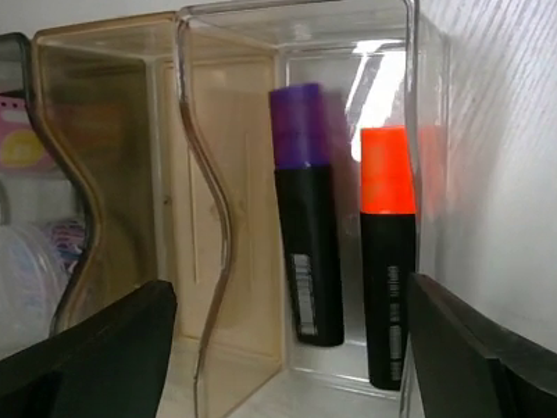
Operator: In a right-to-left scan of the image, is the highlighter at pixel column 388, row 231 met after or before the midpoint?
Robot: Before.
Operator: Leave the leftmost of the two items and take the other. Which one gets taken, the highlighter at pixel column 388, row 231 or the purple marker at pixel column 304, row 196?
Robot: The highlighter.
